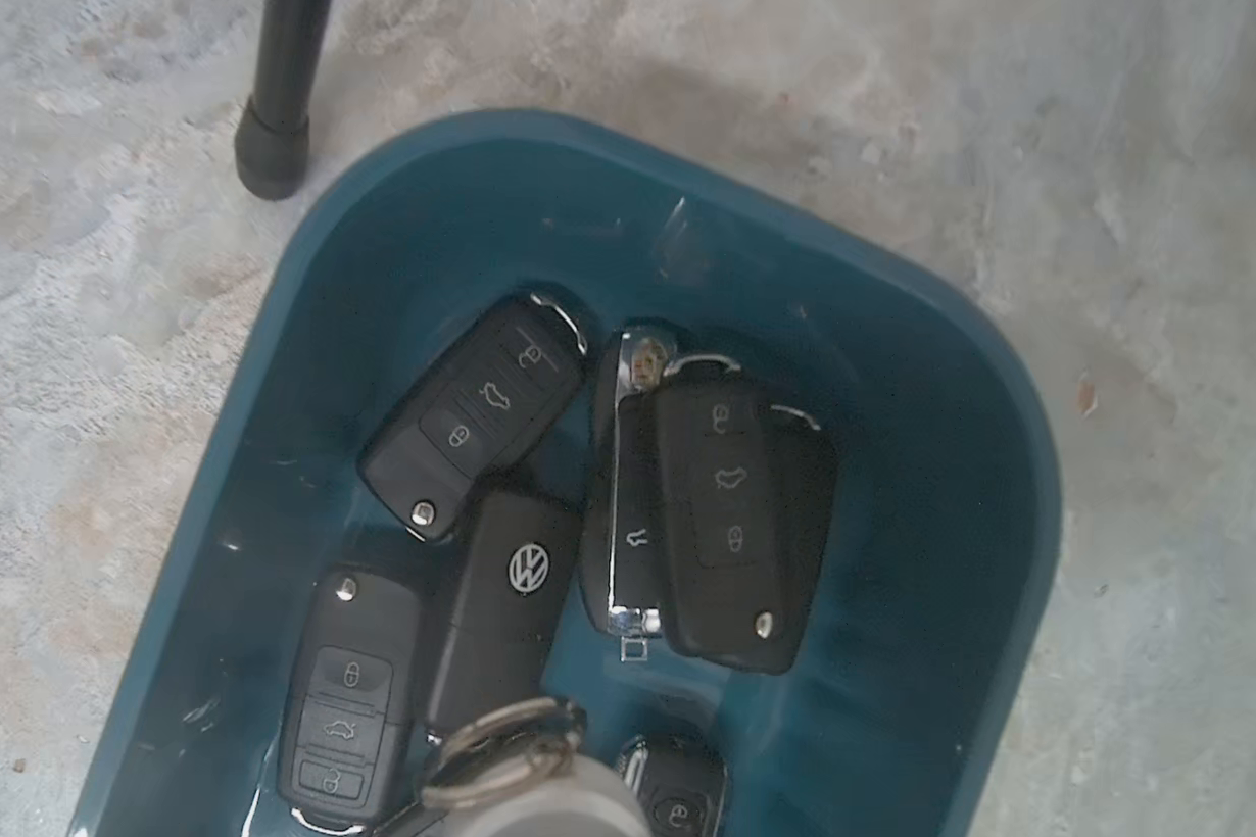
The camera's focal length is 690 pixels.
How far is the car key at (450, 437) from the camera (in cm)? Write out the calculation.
True span ≈ 7.0 cm
Edges: (384, 503), (569, 319)
Apparent span = √((569 − 384)² + (503 − 319)²) = 261 px
Depth = focal length × true span ÷ apparent span = 690 × 7.0 ÷ 261 = 18.5 cm
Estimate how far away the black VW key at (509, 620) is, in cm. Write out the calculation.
True span ≈ 3.1 cm
Edges: (445, 603), (553, 632)
Apparent span = √((553 − 445)² + (632 − 603)²) = 112 px
Depth = focal length × true span ÷ apparent span = 690 × 3.1 ÷ 112 = 19.1 cm
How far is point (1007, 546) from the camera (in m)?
0.145
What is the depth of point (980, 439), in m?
0.150
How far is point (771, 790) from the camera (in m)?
0.197
